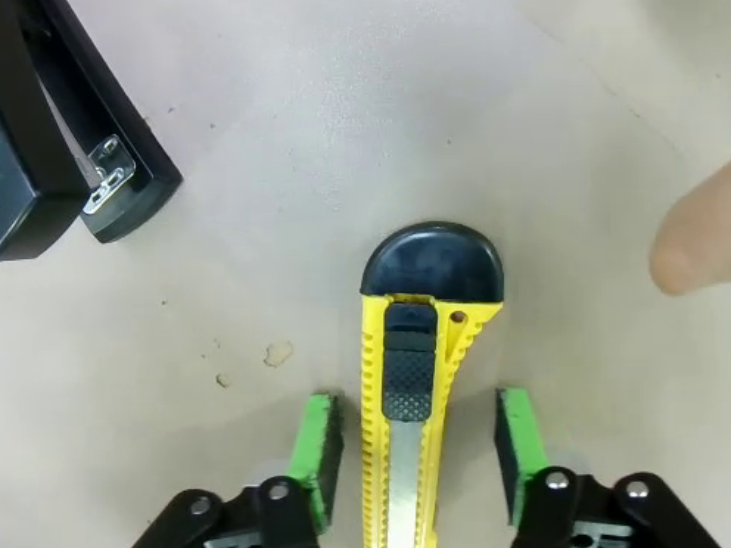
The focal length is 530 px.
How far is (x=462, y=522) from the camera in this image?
173 mm

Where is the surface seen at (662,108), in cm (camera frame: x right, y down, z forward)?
(7.9, -4.4, 12.1)

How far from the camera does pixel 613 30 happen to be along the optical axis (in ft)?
0.383

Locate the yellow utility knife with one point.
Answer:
(414, 410)

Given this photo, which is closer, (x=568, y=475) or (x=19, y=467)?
(x=568, y=475)

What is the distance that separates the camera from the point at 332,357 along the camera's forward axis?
15.7 centimetres

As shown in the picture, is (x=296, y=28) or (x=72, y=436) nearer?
(x=296, y=28)

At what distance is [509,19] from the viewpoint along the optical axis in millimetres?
120

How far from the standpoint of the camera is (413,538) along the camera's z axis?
0.167 m

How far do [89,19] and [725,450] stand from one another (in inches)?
10.01

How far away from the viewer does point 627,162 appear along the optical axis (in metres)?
0.128

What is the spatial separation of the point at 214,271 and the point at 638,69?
13.2cm

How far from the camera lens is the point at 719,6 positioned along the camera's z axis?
4.29 inches

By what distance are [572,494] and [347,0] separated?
0.127 m

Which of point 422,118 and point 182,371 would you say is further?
point 182,371

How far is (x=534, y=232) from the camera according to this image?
0.451ft

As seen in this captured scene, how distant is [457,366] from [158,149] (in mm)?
105

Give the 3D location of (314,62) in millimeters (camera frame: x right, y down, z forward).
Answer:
(-14, -55, 130)
